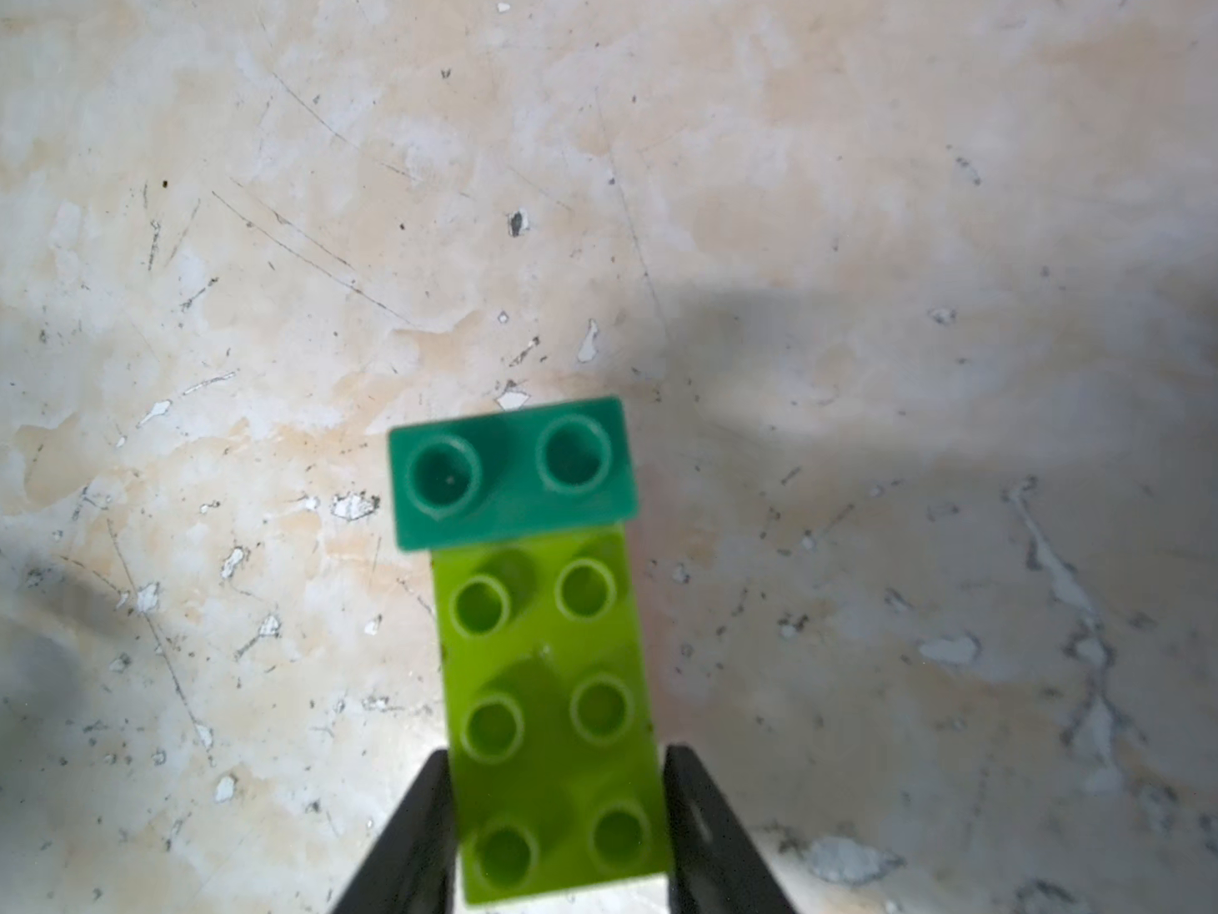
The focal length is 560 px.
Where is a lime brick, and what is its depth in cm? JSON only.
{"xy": [550, 708], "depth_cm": 8.4}
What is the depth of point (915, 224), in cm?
12.4
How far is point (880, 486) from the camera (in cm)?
12.0
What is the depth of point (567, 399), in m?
0.141
